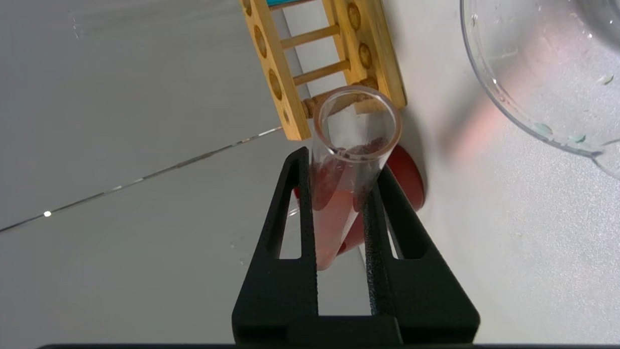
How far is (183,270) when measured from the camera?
1.384ft

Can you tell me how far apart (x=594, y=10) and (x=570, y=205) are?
8.5 centimetres

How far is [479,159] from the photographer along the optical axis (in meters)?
0.197

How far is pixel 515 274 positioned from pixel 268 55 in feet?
0.703

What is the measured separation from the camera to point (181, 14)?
1.235 ft

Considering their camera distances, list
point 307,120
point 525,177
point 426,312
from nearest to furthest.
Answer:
point 426,312
point 525,177
point 307,120

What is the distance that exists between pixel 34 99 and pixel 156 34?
0.147 m

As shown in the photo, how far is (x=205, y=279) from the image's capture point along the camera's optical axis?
1.425 feet

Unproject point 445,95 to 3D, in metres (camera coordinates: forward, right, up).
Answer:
(0.203, 0.085, 0.049)

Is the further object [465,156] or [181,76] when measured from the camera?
[181,76]

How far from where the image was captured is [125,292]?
40.2 centimetres

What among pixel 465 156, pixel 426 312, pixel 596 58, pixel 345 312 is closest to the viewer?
pixel 426 312

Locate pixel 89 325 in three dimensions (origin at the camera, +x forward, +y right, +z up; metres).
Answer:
(0.394, -0.271, -0.185)

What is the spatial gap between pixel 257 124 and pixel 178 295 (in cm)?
24.9

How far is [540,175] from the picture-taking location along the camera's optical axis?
163 mm

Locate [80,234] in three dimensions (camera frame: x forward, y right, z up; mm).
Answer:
(376, -271, -70)

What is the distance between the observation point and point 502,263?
0.704ft

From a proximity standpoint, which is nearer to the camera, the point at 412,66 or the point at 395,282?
the point at 395,282

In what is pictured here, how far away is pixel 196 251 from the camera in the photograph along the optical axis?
42.4 cm

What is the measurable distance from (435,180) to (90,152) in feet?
1.211

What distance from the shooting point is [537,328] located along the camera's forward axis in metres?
0.207

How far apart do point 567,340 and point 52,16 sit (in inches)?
20.45

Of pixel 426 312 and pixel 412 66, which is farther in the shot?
pixel 412 66
